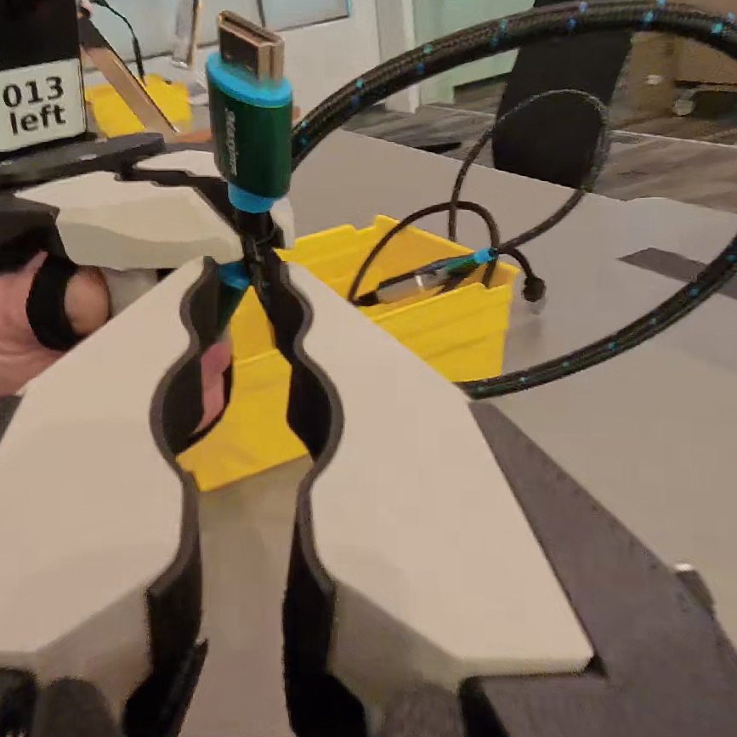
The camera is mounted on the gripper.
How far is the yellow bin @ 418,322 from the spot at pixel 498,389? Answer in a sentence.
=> The yellow bin @ 418,322 and the spot at pixel 498,389 are 0.305 m apart.
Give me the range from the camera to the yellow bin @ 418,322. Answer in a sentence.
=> The distance from the camera to the yellow bin @ 418,322 is 0.518 m.
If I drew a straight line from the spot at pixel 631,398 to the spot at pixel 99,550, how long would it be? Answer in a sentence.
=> The actual distance between the spot at pixel 631,398 and the spot at pixel 99,550 is close to 0.546 m.
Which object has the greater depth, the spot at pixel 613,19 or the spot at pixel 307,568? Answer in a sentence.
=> Between the spot at pixel 613,19 and the spot at pixel 307,568, the greater distance from the camera belongs to the spot at pixel 613,19.
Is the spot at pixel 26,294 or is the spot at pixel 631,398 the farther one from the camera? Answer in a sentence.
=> Of the spot at pixel 26,294 and the spot at pixel 631,398, the one sitting further away is the spot at pixel 631,398.
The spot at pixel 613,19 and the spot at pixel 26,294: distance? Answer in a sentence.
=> A straight line from the spot at pixel 613,19 to the spot at pixel 26,294 would be 0.177 m long.
